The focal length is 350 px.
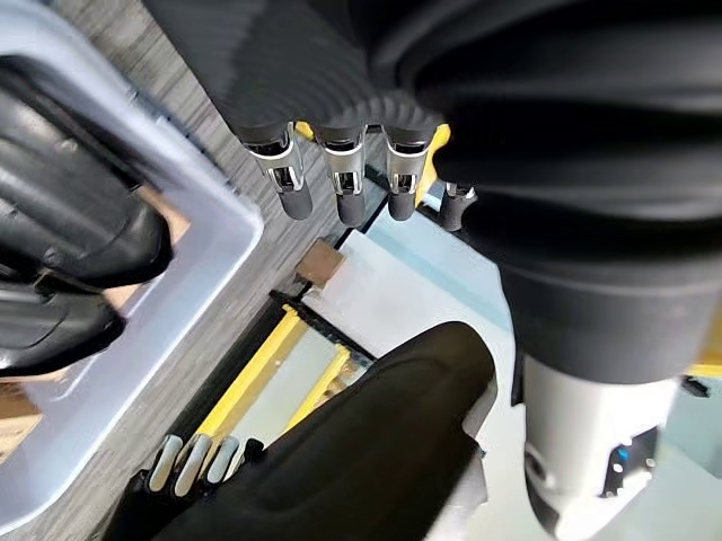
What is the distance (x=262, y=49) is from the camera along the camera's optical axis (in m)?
0.069

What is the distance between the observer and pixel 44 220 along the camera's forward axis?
0.319 metres

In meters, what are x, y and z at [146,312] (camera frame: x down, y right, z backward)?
(0.030, -0.310, -0.496)

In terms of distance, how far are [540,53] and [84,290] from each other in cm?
48.5

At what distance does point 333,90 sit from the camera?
7.6 cm

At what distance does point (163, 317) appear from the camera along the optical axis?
0.494 meters

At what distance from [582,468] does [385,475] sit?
0.249ft

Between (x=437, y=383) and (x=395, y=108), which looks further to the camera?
(x=437, y=383)

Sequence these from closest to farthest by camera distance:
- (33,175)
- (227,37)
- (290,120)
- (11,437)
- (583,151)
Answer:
1. (583,151)
2. (227,37)
3. (290,120)
4. (33,175)
5. (11,437)

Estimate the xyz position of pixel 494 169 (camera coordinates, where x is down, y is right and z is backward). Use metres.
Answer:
(-0.020, 0.021, -0.058)

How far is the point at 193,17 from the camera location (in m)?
0.065

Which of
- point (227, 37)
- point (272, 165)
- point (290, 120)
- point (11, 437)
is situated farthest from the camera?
point (11, 437)

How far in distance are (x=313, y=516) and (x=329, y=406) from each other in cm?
5.3

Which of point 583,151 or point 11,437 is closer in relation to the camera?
point 583,151

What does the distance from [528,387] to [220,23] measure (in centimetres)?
9.3

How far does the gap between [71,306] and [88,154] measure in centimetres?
17.9

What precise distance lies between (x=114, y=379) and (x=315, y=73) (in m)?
0.554

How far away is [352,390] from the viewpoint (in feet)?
0.573

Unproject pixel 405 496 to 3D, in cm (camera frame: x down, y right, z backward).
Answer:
(7.2, 1.3, -12.4)

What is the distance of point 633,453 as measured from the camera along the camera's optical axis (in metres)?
0.070

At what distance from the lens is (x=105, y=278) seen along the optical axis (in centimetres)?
40.8

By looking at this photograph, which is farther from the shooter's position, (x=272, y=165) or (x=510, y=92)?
(x=272, y=165)

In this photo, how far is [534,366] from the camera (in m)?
0.071
